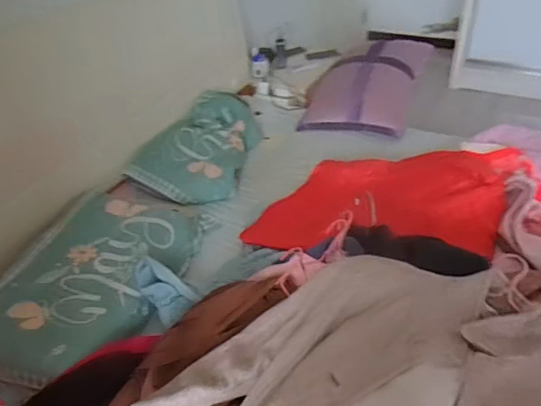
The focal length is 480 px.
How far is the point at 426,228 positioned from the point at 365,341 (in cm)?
59.5

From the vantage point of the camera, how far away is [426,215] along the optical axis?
127.7cm

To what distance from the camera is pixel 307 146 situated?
5.472ft

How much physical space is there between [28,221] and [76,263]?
389mm

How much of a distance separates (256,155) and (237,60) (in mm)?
627

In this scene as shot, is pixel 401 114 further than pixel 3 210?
Yes

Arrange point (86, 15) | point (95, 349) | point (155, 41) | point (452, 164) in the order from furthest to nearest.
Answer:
point (155, 41) → point (86, 15) → point (452, 164) → point (95, 349)

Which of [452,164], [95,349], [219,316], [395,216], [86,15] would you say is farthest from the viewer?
[86,15]

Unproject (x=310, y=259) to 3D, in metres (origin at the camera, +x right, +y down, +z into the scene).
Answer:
(0.087, 0.124, 1.034)

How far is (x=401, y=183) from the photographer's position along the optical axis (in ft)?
4.608

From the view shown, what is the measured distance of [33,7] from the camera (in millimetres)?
1504

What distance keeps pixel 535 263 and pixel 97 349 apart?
102.3 centimetres

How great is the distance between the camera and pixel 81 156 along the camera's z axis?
1700 millimetres

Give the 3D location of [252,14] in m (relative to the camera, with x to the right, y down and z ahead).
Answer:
(-0.104, -1.064, 2.772)

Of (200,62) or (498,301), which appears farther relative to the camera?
(200,62)

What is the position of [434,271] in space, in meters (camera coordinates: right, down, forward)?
(0.278, 0.118, 0.817)

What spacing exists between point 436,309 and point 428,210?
1.906 feet

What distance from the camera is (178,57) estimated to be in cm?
191.1

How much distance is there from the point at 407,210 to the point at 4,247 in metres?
1.183

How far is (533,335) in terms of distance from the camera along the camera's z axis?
0.706 metres

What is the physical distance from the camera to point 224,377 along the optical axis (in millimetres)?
803

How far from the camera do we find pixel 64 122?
1.633 m

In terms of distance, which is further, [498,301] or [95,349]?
[95,349]
